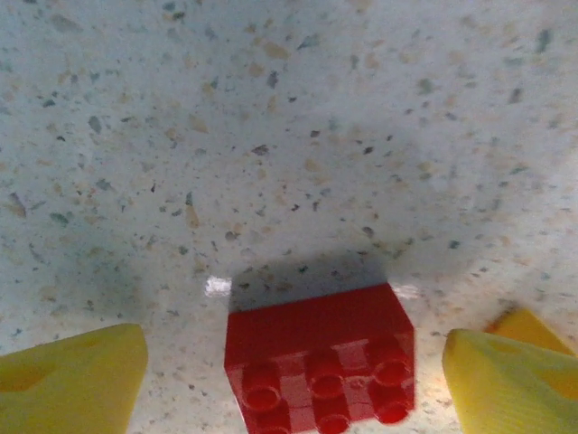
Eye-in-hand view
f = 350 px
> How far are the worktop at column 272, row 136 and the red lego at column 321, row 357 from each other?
5.5 centimeters
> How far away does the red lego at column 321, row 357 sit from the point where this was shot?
8.6 centimeters
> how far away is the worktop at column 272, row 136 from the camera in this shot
8.0 centimeters
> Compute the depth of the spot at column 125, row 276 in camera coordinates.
9.3 centimeters
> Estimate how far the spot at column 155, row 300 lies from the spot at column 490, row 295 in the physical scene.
10.0 centimeters
